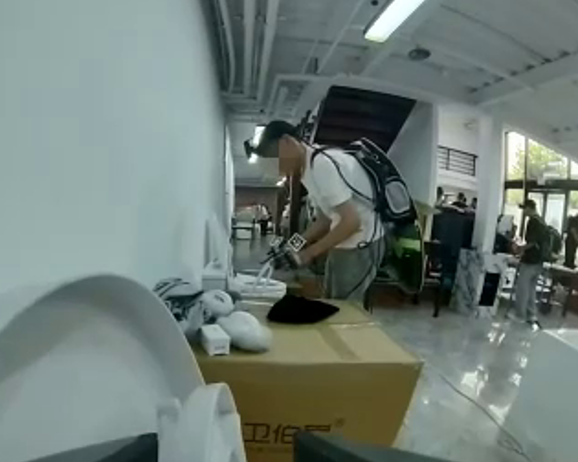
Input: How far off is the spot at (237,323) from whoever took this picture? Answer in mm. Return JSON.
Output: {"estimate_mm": 747}
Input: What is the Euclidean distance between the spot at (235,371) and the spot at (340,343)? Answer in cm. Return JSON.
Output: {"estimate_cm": 34.7}
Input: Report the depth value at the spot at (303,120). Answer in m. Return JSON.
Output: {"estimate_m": 4.989}
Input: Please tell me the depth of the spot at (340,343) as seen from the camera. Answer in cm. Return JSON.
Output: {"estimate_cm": 82.1}
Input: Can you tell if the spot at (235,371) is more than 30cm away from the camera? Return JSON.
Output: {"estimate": true}
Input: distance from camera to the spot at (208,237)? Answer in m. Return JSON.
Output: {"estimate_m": 2.325}
